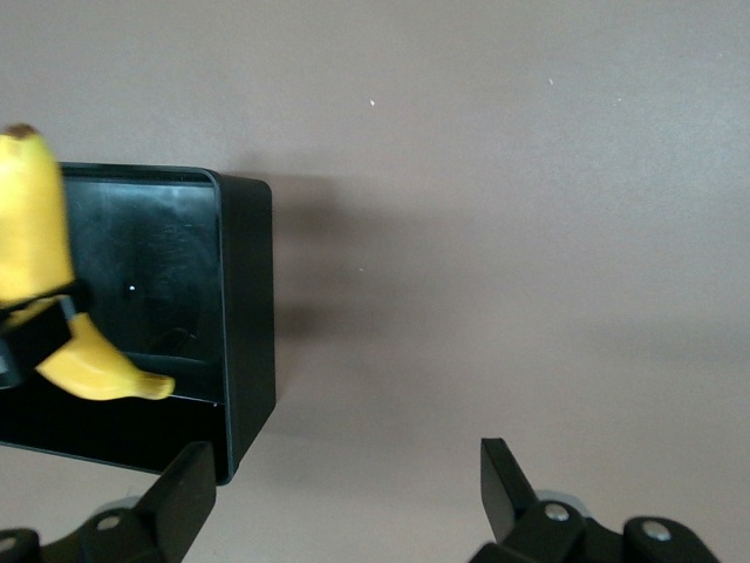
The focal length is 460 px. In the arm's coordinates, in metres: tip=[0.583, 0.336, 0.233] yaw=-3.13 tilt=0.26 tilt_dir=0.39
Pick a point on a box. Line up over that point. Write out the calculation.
Box: at (245, 305)
Spot straight below the gripper: (428, 297)
Error right in the picture ~ -0.131 m
Error up in the picture ~ 0.005 m
Picture right, in the arm's axes = (cos(yaw), sin(yaw)) = (cos(-3.13), sin(-3.13)) = (-1.000, -0.012)
Picture up, in the arm's axes = (-sin(yaw), cos(yaw)) = (0.012, -1.000)
Move = error right * picture right + error up * picture up = -0.131 * (-1.000, -0.012) + 0.005 * (0.012, -1.000) = (0.131, -0.003) m
New position = tip + move = (0.583, 0.336) + (0.131, -0.003) = (0.714, 0.333) m
Distance to move = sqrt(0.131**2 + (-0.003)**2) = 0.131 m
Lined up to begin with (within 0.02 m)? 0.131 >= 0.02, so no
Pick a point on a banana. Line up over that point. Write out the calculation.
Banana: at (31, 235)
Spot straight below the gripper: (428, 297)
Error right in the picture ~ -0.196 m
Error up in the picture ~ 0.068 m
Picture right, in the arm's axes = (cos(yaw), sin(yaw)) = (cos(-3.13), sin(-3.13)) = (-1.000, -0.012)
Picture up, in the arm's axes = (-sin(yaw), cos(yaw)) = (0.012, -1.000)
Move = error right * picture right + error up * picture up = -0.196 * (-1.000, -0.012) + 0.068 * (0.012, -1.000) = (0.197, -0.066) m
New position = tip + move = (0.583, 0.336) + (0.197, -0.066) = (0.780, 0.270) m
Distance to move = sqrt(0.197**2 + (-0.066)**2) = 0.208 m
Lined up to begin with (within 0.02 m)? 0.208 >= 0.02, so no
